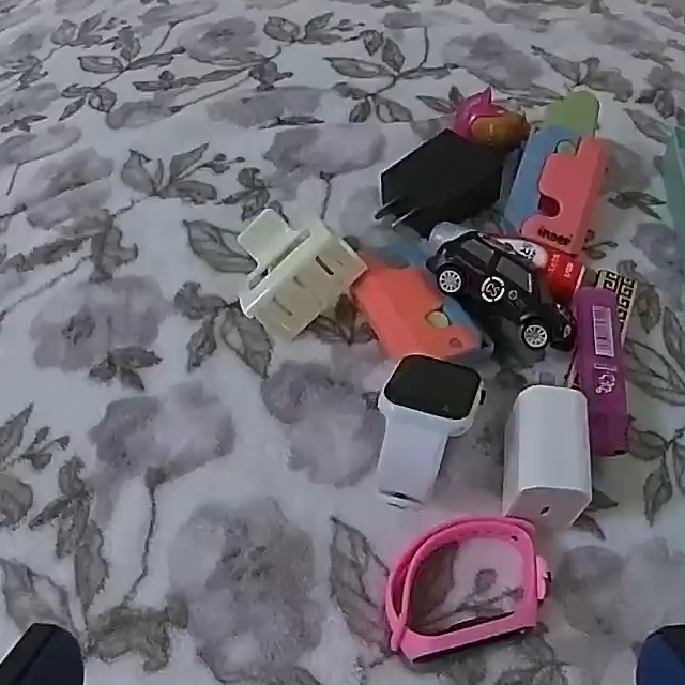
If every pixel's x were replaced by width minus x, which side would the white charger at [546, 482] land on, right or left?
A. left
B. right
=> A
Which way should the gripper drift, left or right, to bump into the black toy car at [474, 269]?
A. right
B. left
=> A
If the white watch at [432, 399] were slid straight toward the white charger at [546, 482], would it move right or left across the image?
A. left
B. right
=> B
